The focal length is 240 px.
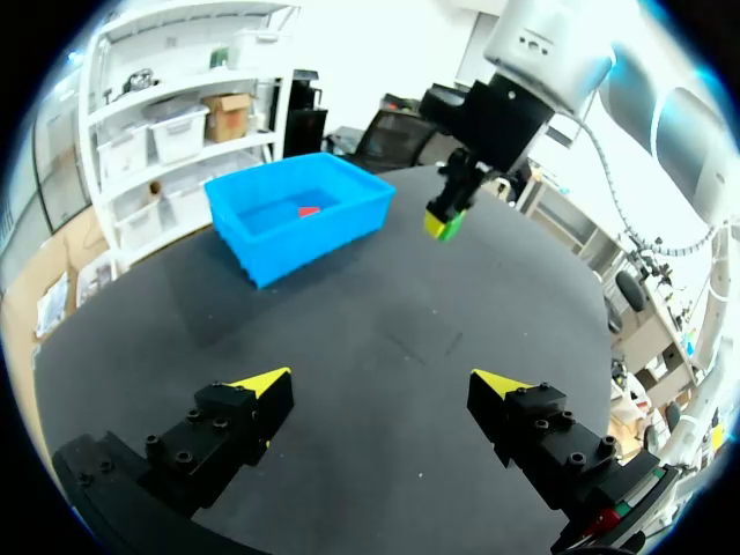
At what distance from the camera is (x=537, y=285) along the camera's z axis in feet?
1.336

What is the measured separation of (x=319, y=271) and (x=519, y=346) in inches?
11.15

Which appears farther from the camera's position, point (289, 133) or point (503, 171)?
point (289, 133)

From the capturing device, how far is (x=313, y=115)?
1.318 m

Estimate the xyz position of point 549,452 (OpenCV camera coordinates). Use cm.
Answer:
(4.4, 4.4, 4.0)

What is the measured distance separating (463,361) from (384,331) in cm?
9.5

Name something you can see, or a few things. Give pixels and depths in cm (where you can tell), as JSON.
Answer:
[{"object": "held green cube", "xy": [450, 226], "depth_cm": 25.0}, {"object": "box", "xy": [295, 213]}]

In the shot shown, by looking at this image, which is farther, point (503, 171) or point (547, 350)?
point (547, 350)

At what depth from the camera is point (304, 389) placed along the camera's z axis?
0.625ft

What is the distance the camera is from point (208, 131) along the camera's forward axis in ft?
2.940

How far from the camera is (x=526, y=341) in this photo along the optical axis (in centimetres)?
29.6

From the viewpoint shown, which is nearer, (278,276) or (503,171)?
(503,171)

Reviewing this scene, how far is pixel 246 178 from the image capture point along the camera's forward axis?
295mm

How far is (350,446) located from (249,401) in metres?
0.138

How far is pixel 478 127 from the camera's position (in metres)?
0.156

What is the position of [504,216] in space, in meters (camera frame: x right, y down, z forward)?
(0.345, -0.184, 0.600)

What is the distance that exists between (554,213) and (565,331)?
8.745ft

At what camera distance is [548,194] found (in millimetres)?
2150
